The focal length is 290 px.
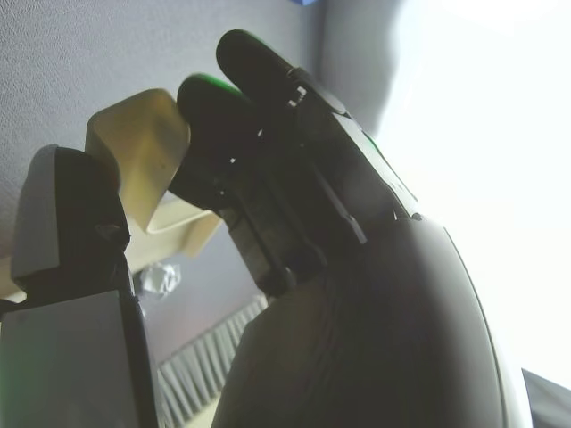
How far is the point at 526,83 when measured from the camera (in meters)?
0.269

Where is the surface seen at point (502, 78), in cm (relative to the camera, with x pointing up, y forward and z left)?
(14.1, 27.4, -18.6)

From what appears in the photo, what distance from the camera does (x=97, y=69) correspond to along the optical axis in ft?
0.496

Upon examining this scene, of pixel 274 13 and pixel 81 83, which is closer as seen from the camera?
pixel 81 83

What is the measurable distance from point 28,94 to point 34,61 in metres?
0.015

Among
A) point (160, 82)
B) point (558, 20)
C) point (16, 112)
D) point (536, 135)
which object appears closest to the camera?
point (16, 112)

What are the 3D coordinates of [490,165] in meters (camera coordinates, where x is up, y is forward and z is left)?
(0.073, 0.342, -0.215)

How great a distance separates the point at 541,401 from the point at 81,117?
84.0 centimetres

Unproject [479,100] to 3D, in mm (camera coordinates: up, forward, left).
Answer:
(129, 296, -176)

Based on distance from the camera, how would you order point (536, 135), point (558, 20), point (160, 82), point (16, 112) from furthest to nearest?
1. point (536, 135)
2. point (558, 20)
3. point (160, 82)
4. point (16, 112)

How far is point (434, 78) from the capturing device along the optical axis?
0.299 m

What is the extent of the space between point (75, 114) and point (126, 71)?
0.037m

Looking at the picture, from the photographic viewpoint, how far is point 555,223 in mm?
354

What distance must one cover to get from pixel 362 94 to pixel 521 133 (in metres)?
0.172

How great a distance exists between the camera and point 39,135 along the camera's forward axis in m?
0.144

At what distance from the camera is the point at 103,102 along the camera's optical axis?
0.533 ft

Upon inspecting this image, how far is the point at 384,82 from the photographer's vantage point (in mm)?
320

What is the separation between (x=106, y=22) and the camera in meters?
0.143

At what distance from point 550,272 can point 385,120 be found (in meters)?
0.315

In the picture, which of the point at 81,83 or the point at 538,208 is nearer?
the point at 81,83

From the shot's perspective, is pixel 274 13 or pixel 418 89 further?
pixel 418 89

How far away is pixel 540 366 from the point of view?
21.96 inches

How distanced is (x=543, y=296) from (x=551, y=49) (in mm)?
354
